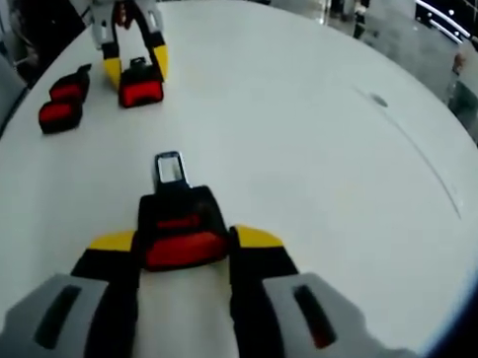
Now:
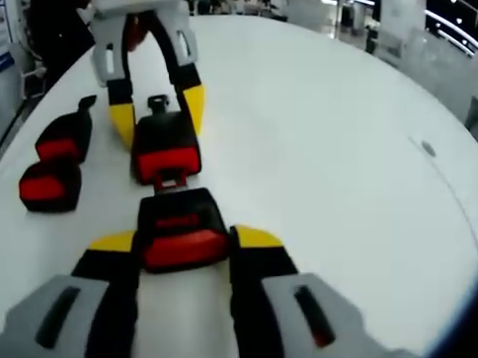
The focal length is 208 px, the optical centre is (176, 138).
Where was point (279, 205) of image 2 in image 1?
[219, 117]
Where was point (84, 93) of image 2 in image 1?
[82, 62]
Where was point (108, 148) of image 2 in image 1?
[101, 93]
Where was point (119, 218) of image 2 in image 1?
[108, 128]
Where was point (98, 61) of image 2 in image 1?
[95, 32]
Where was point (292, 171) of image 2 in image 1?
[233, 100]
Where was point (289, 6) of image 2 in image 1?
out of view
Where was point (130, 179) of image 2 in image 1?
[117, 107]
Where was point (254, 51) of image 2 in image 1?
[225, 28]
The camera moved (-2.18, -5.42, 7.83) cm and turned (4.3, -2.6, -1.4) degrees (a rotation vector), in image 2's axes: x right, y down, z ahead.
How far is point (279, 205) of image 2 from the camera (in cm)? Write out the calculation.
Same point in image 1: (219, 117)
Lens distortion: too large to triangulate
Estimated depth ~ 13.6 cm
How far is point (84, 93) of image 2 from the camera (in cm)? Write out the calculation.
Same point in image 1: (82, 62)
Lens distortion: too large to triangulate
Estimated depth ~ 32.9 cm
